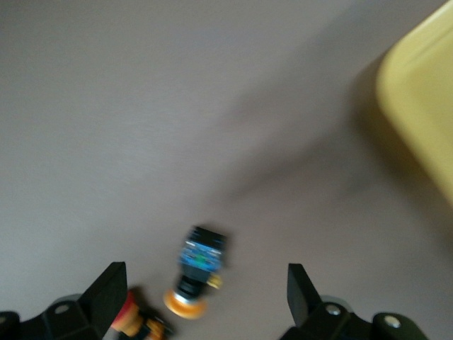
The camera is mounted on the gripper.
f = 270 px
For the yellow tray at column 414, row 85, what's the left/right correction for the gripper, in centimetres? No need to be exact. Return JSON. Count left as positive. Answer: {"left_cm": -16}
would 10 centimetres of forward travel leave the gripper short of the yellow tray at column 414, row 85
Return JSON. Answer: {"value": false}
